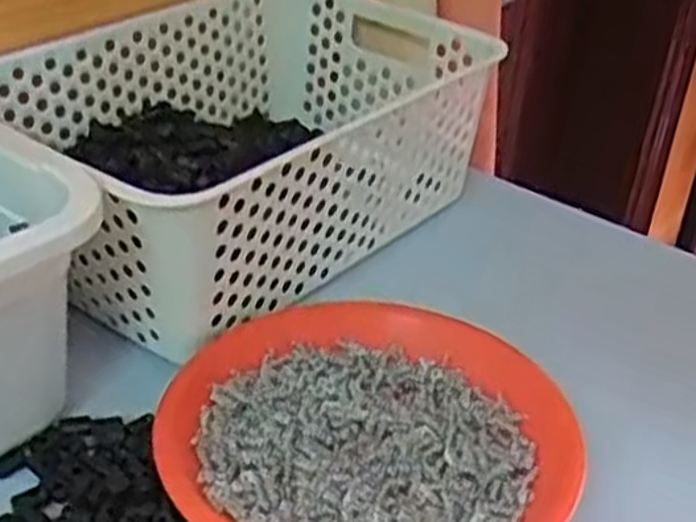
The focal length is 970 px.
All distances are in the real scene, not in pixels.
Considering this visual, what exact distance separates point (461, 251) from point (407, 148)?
10.8 centimetres

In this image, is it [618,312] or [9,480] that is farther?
[618,312]

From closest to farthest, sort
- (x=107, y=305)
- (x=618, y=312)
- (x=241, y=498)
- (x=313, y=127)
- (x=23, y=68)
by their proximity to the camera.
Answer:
(x=241, y=498), (x=107, y=305), (x=23, y=68), (x=618, y=312), (x=313, y=127)

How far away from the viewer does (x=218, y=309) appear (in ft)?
1.658

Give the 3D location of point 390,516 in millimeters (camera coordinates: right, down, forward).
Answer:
(19, 113, 426)

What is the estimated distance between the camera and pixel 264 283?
529 millimetres

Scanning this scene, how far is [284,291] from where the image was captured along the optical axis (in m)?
0.553

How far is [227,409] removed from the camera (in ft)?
1.532

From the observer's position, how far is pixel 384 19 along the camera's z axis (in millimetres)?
683

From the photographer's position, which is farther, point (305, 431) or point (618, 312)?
point (618, 312)

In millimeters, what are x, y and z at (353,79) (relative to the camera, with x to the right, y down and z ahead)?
(4, -132, 715)

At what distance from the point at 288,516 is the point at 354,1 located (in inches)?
15.97

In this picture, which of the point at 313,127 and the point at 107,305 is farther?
the point at 313,127

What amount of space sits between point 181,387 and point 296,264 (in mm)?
107

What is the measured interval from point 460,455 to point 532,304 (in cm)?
24.1

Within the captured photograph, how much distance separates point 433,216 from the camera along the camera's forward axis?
25.95 inches

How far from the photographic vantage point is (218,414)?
46.3cm

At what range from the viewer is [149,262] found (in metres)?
0.480

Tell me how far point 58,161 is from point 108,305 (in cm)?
9.1

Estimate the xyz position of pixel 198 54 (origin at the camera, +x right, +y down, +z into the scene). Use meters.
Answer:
(-0.103, -0.143, 0.680)

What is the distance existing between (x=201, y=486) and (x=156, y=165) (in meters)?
0.227

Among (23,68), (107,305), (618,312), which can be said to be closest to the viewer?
(107,305)

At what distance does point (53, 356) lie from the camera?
1.493 ft
